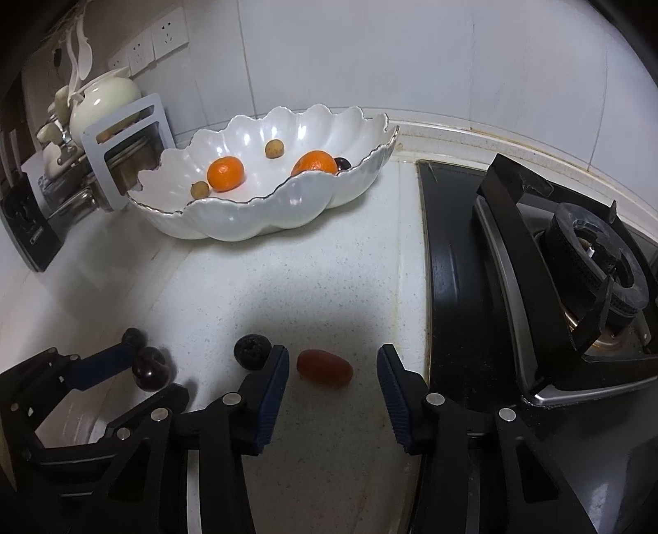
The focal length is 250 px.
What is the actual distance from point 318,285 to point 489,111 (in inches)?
13.96

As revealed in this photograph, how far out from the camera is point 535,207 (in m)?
0.200

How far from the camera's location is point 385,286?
169 mm

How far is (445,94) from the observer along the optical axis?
0.848 ft

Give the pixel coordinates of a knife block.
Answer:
(25, 222)

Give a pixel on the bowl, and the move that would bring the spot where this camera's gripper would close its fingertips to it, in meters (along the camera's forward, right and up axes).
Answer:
[263,214], offset (0.024, -0.045, 0.079)

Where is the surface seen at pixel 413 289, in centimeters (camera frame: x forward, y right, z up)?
(16.5, 5.4, -0.6)

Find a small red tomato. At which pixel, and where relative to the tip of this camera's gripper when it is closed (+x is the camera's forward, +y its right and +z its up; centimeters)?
(325, 367), offset (-0.6, -0.5, -0.7)

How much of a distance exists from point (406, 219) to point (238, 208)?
0.145 meters

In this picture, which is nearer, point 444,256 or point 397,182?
point 444,256

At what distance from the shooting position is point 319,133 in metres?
0.307

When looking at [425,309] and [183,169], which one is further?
[183,169]

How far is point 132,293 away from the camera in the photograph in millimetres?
183

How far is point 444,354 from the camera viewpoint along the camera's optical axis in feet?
0.424

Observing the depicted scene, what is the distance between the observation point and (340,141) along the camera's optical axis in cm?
29.2

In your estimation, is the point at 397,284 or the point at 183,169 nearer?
the point at 397,284

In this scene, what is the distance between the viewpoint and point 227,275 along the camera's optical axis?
187 millimetres

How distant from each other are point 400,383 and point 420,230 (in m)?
0.156

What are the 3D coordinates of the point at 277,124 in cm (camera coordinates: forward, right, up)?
(31.4, -8.1, 23.0)

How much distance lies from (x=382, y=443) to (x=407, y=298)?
92 mm

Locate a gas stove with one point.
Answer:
(576, 263)
